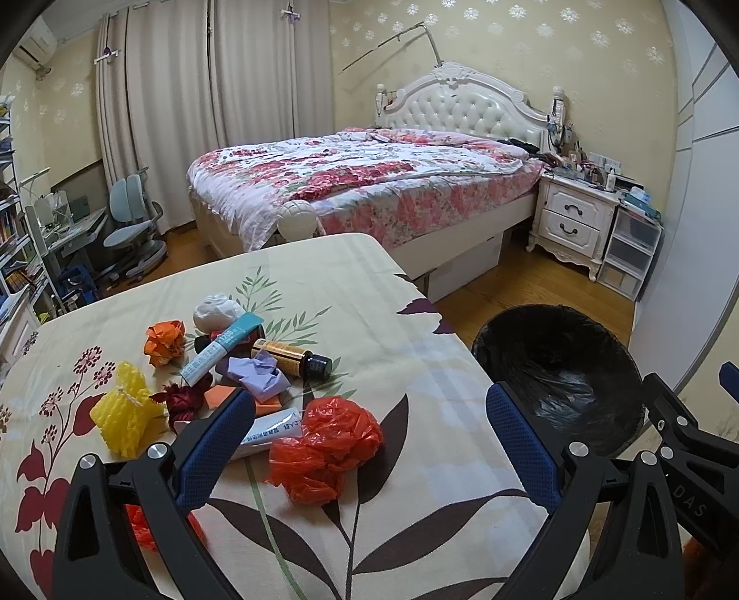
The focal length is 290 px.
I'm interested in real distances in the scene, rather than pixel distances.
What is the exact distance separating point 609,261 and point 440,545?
1.931m

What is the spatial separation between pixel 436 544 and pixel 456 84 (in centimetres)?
271.3

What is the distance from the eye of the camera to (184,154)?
6.776 ft

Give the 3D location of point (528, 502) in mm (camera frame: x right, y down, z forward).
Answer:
(109, 137, 142)

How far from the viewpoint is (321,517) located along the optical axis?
142 millimetres

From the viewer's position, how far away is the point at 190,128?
1.980 metres

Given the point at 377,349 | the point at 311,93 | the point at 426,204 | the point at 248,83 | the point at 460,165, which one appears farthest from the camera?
the point at 311,93

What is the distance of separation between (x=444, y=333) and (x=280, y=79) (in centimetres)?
321.1

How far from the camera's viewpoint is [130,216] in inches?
68.64

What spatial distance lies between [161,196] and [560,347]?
3010mm

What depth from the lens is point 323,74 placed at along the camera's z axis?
253.4cm

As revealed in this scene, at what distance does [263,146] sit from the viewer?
1.888 m

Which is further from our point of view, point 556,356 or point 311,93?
point 311,93

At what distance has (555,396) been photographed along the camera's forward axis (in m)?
0.379

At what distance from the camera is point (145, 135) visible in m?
1.713

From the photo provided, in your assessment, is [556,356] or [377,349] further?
[556,356]

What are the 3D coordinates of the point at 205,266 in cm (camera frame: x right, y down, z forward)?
(-26.1, -5.4, 41.1)
